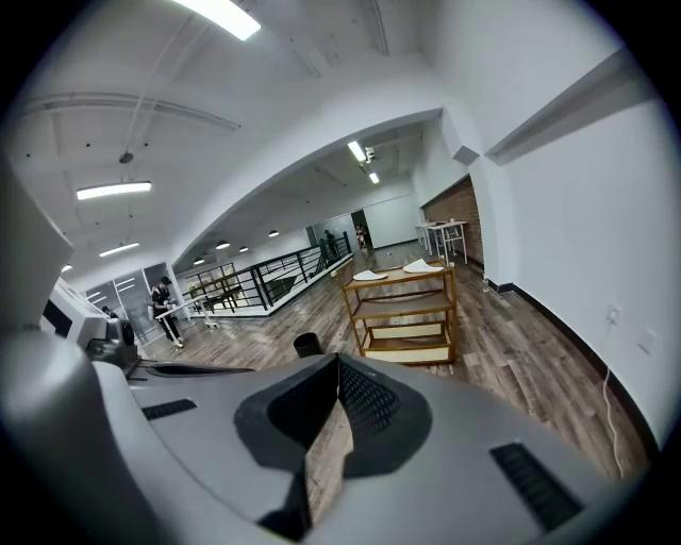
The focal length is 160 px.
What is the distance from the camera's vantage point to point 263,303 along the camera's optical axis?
2.942 meters

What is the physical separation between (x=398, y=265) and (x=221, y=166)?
427.7 centimetres

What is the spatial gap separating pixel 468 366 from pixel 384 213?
5.828 m

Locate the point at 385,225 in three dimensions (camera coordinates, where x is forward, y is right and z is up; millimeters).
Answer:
(5844, 1788, 1992)

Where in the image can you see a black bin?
(309,344)

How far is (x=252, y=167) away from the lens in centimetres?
206.8

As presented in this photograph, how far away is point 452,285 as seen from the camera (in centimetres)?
79.2

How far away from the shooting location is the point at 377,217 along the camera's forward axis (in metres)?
5.860

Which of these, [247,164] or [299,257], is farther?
[299,257]

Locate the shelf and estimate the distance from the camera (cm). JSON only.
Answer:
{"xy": [411, 309], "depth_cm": 93.7}

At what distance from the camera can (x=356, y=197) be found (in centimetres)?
582.7

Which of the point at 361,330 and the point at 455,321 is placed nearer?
the point at 455,321

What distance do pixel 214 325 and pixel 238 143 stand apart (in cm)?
381.9

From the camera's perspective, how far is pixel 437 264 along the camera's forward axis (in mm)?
955

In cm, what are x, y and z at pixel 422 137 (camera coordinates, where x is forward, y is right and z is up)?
(265.9, 186.2, 309.1)

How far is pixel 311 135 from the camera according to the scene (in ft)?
5.386

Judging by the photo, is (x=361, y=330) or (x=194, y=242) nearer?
(x=361, y=330)

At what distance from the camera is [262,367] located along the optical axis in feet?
4.819

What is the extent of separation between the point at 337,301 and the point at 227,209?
2.651m
